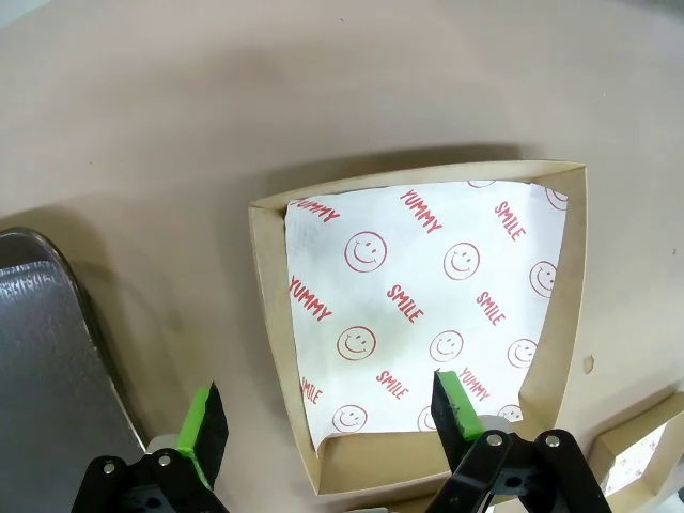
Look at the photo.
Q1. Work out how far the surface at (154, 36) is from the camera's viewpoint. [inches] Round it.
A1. It's about 5 in away.

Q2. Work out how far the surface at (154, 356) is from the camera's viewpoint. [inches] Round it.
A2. It's about 7 in away.

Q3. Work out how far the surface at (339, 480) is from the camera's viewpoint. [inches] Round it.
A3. It's about 7 in away.

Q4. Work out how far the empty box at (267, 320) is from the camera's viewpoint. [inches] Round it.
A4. It's about 6 in away.

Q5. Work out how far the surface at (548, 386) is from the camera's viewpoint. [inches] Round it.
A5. It's about 7 in away.

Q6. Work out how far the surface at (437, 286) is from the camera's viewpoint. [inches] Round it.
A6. It's about 7 in away.

